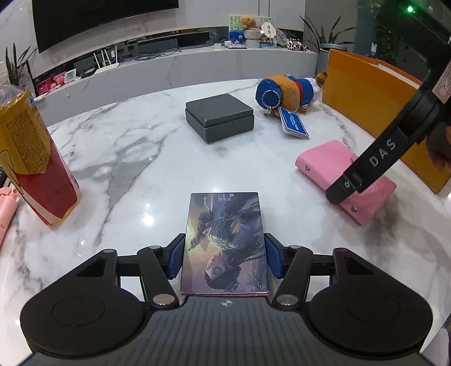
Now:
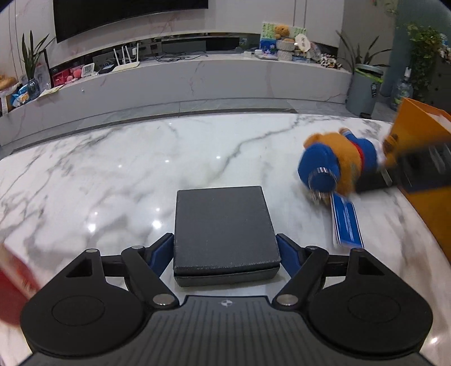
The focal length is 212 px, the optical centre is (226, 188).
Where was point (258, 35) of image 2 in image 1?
[227, 28]
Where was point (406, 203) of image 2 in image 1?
[348, 120]
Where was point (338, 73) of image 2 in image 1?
[304, 55]
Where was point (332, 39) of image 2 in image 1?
[296, 24]
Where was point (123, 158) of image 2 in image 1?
[134, 113]
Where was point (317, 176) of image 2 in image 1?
[267, 96]
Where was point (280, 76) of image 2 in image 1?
[250, 62]
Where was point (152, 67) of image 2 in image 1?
[131, 66]
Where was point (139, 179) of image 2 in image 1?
[149, 120]
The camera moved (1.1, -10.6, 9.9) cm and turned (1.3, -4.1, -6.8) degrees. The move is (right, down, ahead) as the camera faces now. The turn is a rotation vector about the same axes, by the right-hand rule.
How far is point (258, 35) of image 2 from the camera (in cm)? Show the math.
Same point in image 1: (227, 28)
Lens distortion: too large to triangulate
Depth by eye ~ 131.9 cm
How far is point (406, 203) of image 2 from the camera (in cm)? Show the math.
Same point in image 1: (348, 120)
Lens distortion: too large to triangulate
Depth by eye ~ 20.5 cm
